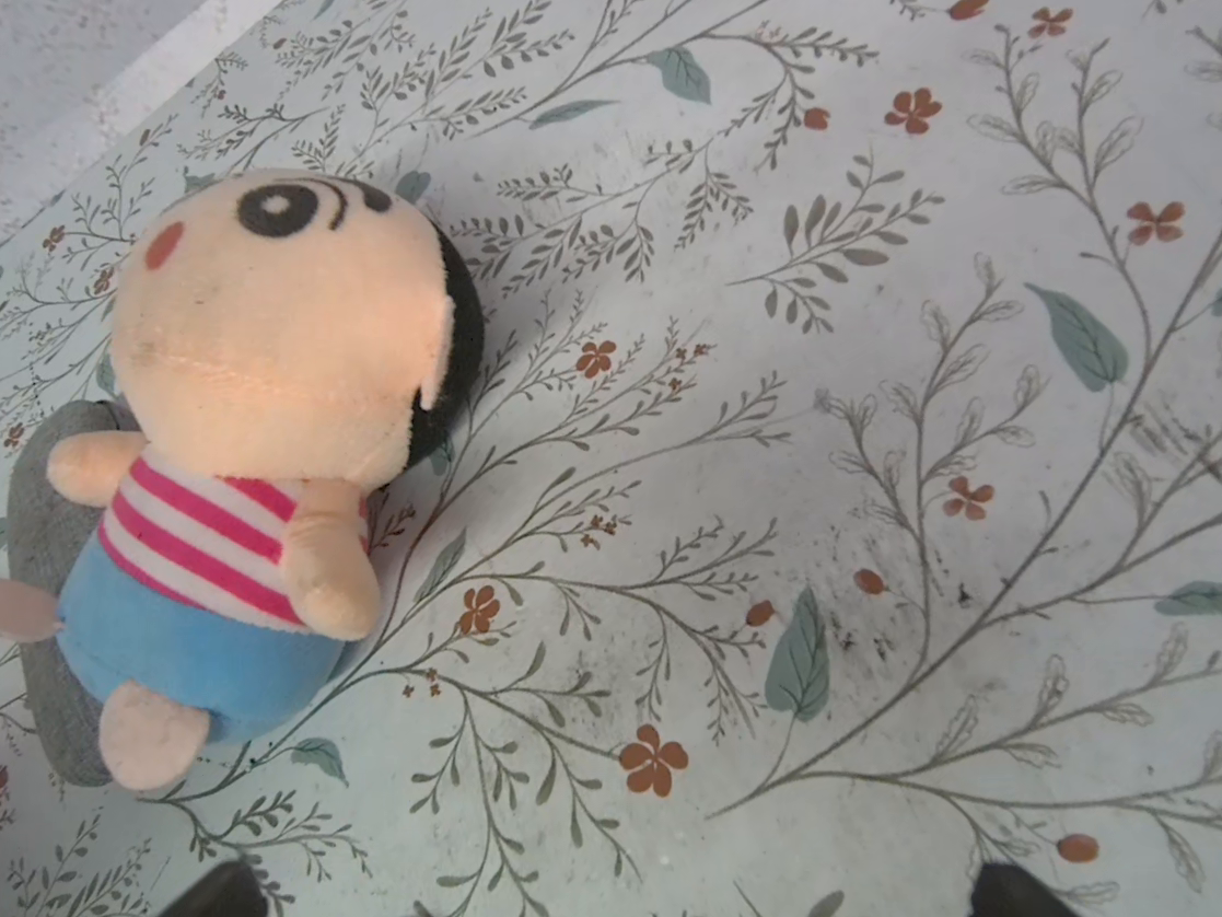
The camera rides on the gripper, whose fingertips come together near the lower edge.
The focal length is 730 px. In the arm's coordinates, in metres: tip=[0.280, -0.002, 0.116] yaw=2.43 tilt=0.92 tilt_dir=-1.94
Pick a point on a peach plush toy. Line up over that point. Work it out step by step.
Peach plush toy: at (298, 325)
Spot straight below the gripper: (800, 865)
Offset right in the picture ≈ -0.112 m
Offset up in the picture ≈ 0.129 m
Picture right, in the arm's axes = (cos(yaw), sin(yaw)) = (cos(2.43), sin(2.43)) = (-0.757, 0.653)
Picture up, in the arm's axes = (-sin(yaw), cos(yaw)) = (-0.653, -0.757)
Move = offset right · picture right + offset up · picture up = -0.112 · (-0.757, 0.653) + 0.129 · (-0.653, -0.757) = (0.001, -0.171) m
Goal = tip + move = (0.280, -0.002) + (0.001, -0.171) = (0.281, -0.173) m
Distance to move = √(0.001² + (-0.171)²) = 0.171 m
Lined up to begin with (within 0.02 m)? 0.171 ≥ 0.02, so no
